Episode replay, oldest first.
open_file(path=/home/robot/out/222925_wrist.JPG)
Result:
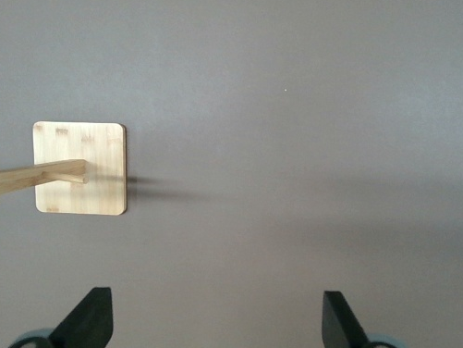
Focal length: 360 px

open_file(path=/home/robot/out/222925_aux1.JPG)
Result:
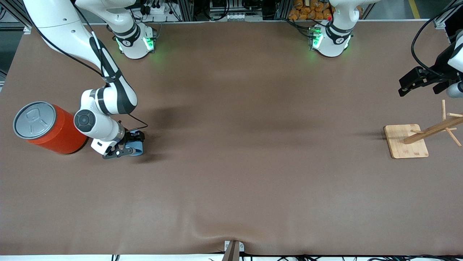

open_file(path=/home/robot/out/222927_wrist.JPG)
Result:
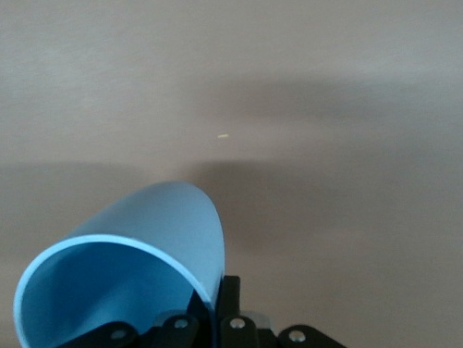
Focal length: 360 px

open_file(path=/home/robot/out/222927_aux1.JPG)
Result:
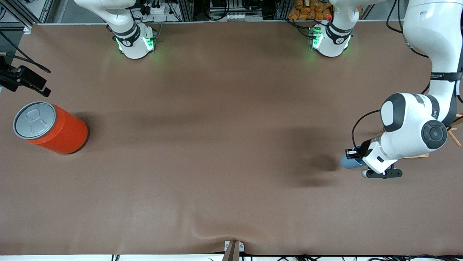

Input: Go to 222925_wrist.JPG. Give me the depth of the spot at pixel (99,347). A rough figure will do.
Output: 0.14 metres
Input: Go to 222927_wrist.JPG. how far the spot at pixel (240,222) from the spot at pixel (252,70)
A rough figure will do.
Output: 0.12 metres
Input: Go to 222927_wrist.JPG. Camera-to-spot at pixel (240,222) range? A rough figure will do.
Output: 0.30 metres
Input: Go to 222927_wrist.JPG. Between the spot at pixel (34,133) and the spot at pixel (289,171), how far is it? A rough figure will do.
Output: 0.20 metres
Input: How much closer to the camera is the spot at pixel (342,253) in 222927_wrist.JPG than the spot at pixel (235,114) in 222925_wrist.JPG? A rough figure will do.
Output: 0.30 metres
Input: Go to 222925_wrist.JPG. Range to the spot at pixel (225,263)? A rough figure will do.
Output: 0.64 metres
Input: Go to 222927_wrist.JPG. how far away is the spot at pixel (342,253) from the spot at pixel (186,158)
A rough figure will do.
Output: 0.16 metres
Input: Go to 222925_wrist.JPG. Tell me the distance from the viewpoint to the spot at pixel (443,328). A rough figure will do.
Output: 0.63 metres
